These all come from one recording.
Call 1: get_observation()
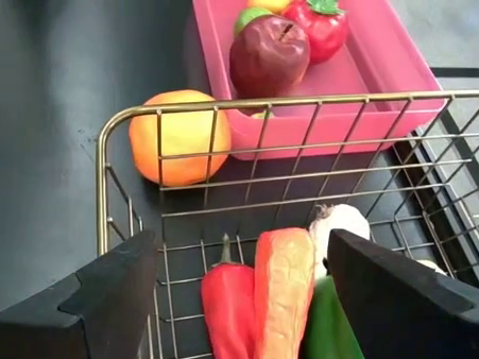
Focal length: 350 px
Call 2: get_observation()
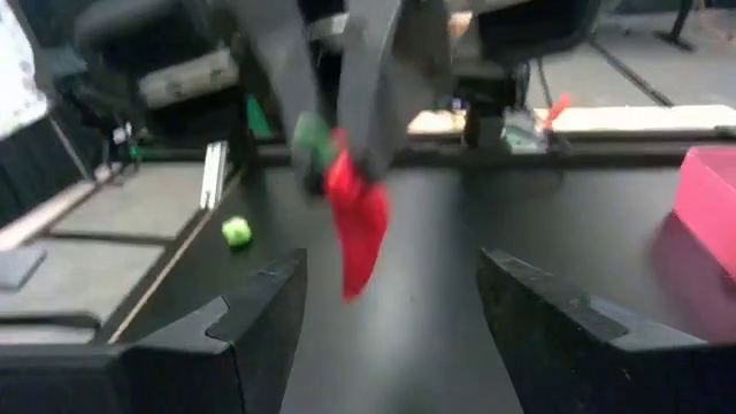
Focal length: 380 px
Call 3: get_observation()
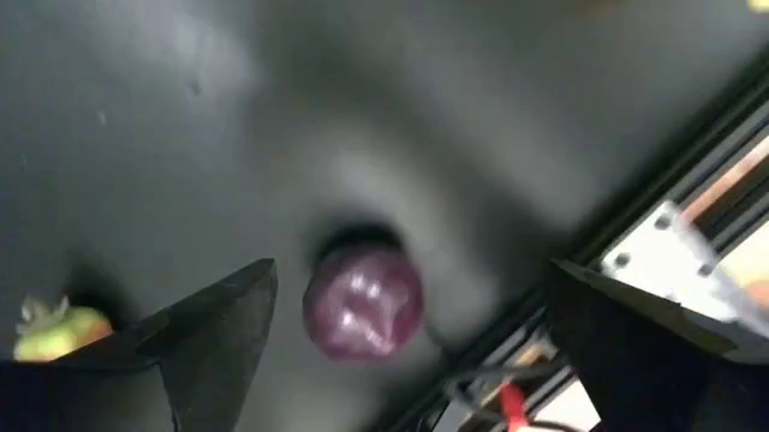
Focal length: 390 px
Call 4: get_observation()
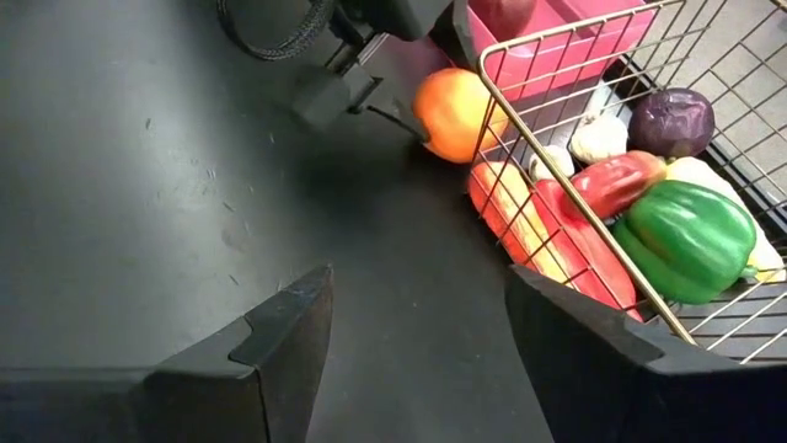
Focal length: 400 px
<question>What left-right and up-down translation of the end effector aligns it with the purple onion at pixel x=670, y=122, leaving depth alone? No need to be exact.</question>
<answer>Right by 229 millimeters; up by 13 millimeters</answer>
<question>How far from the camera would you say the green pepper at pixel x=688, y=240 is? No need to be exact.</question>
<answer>~263 millimeters</answer>
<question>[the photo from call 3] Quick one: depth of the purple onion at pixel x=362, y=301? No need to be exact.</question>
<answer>~196 millimeters</answer>
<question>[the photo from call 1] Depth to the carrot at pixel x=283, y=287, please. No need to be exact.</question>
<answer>~199 millimeters</answer>
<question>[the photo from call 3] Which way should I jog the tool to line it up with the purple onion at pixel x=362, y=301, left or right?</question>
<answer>Left</answer>
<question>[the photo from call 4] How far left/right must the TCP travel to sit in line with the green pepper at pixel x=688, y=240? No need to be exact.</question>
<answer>Right by 186 millimeters</answer>
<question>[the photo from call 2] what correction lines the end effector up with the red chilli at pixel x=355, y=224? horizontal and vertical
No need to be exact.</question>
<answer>Left by 13 millimeters; up by 17 millimeters</answer>
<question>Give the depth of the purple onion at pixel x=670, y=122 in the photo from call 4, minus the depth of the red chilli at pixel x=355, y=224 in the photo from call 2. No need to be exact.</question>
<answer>245 millimeters</answer>
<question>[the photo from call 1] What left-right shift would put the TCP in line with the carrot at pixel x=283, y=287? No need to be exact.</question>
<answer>Right by 26 millimeters</answer>
